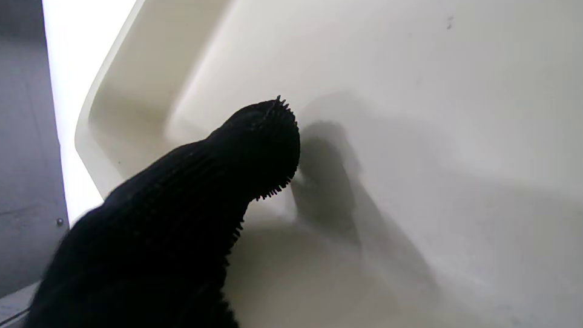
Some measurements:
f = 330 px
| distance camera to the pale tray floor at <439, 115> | 98 mm |
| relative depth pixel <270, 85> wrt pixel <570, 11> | 58 mm |
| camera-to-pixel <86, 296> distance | 49 mm |
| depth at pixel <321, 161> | 119 mm |
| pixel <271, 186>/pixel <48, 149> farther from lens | Pixel <48, 149> |
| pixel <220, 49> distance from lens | 165 mm |
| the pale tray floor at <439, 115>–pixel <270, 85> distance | 71 mm |
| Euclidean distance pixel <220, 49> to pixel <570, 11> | 132 mm |
